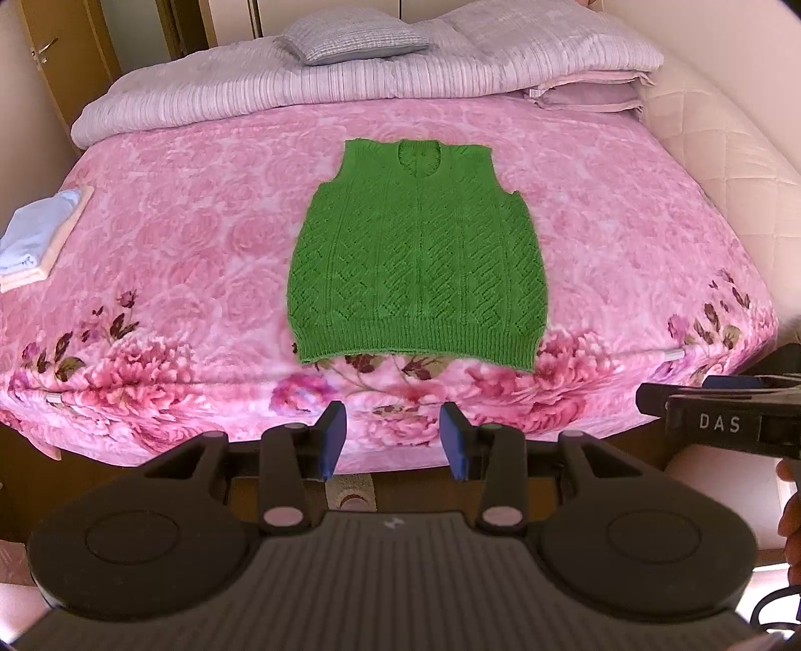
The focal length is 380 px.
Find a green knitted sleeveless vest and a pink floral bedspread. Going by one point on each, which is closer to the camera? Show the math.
Green knitted sleeveless vest: pixel (418, 255), depth ~ 56.6 cm
Pink floral bedspread: pixel (175, 240), depth ~ 64.0 cm
Depths: 56.6 < 64.0
Answer: green knitted sleeveless vest
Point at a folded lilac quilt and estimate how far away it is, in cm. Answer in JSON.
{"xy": [350, 80], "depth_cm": 84.2}
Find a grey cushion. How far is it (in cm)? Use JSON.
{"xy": [350, 37], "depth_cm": 82.7}
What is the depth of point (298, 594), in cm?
4.3
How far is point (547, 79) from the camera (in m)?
0.829
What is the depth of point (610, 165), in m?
0.774
